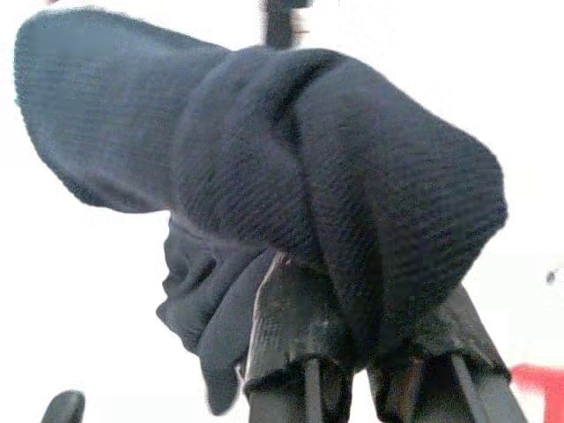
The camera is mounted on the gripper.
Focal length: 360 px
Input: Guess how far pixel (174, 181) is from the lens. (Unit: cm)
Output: 6.3 centimetres.
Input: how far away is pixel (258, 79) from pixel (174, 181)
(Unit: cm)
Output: 2.3 centimetres.
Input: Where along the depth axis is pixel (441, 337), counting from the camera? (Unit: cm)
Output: 5.6 centimetres.
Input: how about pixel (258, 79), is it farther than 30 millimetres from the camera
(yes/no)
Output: Yes.
